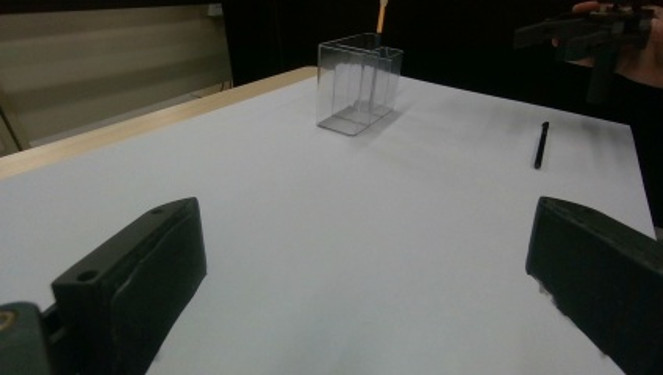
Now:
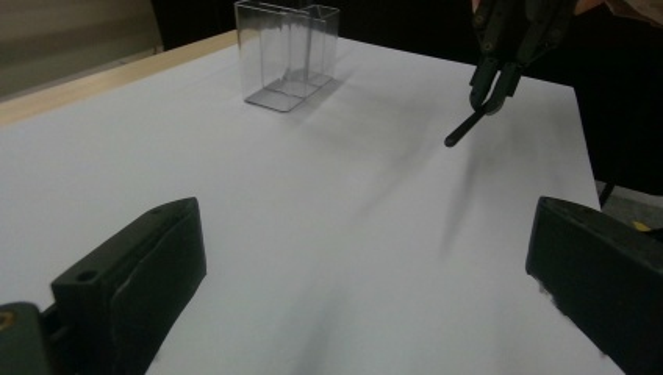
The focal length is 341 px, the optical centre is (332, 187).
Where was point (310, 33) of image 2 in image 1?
[376, 71]
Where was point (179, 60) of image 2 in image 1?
[257, 91]
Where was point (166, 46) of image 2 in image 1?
[236, 81]
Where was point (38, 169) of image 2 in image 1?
[159, 170]
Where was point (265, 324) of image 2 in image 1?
[341, 297]
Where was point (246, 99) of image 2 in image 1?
[318, 123]
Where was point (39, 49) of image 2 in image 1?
[132, 83]
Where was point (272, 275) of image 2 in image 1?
[346, 262]
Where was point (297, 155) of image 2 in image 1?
[363, 171]
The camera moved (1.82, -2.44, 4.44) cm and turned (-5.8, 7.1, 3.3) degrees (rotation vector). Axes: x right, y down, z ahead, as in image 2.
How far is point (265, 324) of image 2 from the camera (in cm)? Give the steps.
In image 1: (341, 297)
Lens distortion: small
Corrected for the turn = (341, 297) rotated by (5.8, -7.1, -3.3) degrees = (304, 261)
Disparity in y = 261 − 324 = -63 px
Pixels from centre = 261 − 187 = 74 px
Depth = (focal length × move down − pixels from centre × move ahead) ÷ disparity = (341 × (-2.44) − 74 × 4.44) ÷ (-63) = (-832.04 − 328.56) ÷ (-63) = -1160.6 ÷ (-63) = 18.4 cm
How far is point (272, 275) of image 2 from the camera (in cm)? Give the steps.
In image 1: (346, 262)
Lens distortion: small
Corrected for the turn = (346, 262) rotated by (5.8, -7.1, -3.3) degrees = (307, 227)
Disparity in y = 227 − 275 = -48 px
Pixels from centre = 227 − 187 = 40 px
Depth = (focal length × move down − pixels from centre × move ahead) ÷ disparity = (341 × (-2.44) − 40 × 4.44) ÷ (-48) = (-832.04 − 177.6) ÷ (-48) = -1009.64 ÷ (-48) = 21.0 cm
